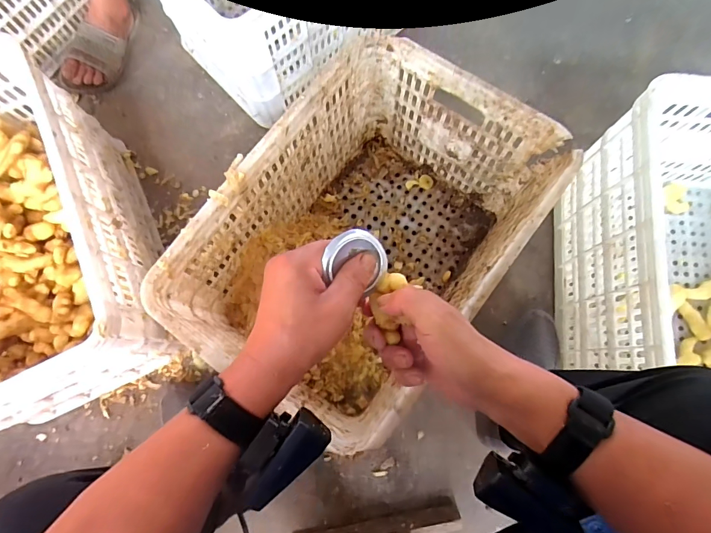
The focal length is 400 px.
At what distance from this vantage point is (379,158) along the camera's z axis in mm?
839

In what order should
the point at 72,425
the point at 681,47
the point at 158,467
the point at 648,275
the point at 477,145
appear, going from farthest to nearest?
the point at 681,47 → the point at 72,425 → the point at 477,145 → the point at 648,275 → the point at 158,467

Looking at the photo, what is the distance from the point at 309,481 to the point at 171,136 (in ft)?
2.513

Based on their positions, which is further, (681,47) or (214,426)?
(681,47)

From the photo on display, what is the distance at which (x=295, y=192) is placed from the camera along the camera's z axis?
2.319 ft

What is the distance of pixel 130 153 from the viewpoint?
0.850m

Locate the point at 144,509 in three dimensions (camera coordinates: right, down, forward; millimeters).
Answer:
(-128, 147, 241)

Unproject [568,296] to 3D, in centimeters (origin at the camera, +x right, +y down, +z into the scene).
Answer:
(39.5, 5.5, 73.8)

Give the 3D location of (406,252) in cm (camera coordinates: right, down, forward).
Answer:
(10.1, -2.8, 79.1)

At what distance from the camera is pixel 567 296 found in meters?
0.741

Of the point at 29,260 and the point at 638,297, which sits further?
the point at 29,260

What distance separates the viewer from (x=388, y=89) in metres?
0.681

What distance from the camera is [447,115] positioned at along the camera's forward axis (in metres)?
0.642

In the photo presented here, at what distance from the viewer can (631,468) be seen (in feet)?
0.822

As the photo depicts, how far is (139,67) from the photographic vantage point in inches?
35.90

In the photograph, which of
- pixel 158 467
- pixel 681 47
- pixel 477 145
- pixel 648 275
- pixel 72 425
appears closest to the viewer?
pixel 158 467

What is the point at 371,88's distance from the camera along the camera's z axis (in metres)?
0.687

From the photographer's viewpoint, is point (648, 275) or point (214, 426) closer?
point (214, 426)

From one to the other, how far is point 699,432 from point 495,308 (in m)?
0.487

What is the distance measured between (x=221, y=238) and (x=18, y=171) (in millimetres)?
422

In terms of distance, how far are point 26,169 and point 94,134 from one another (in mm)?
124

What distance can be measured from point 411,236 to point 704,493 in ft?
1.982

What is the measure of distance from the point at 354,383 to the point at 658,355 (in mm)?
458
